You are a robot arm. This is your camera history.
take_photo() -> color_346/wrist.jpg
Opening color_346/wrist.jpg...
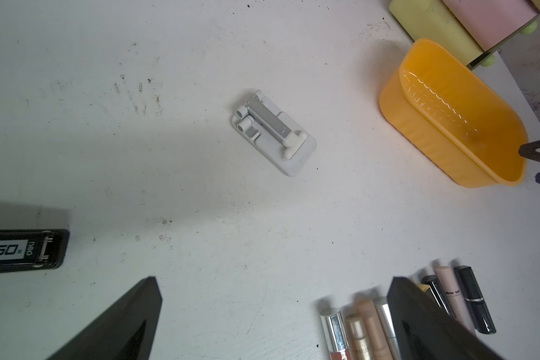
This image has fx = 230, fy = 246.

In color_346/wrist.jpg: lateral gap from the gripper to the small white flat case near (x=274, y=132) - 0.9 cm to the left
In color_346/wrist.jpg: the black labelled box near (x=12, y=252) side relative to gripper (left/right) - Left
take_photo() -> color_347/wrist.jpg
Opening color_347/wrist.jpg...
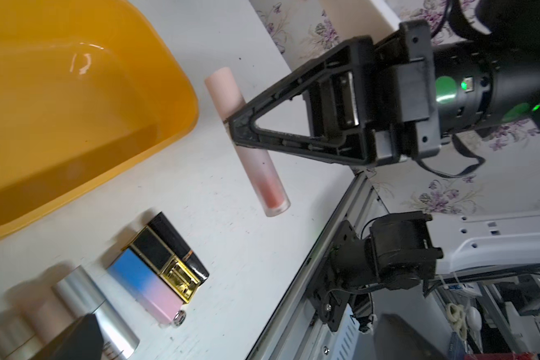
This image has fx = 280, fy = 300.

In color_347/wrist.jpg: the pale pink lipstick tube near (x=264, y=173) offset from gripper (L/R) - 1.0 cm to the right
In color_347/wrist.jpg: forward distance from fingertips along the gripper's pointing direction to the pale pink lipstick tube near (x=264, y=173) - 9.1 cm
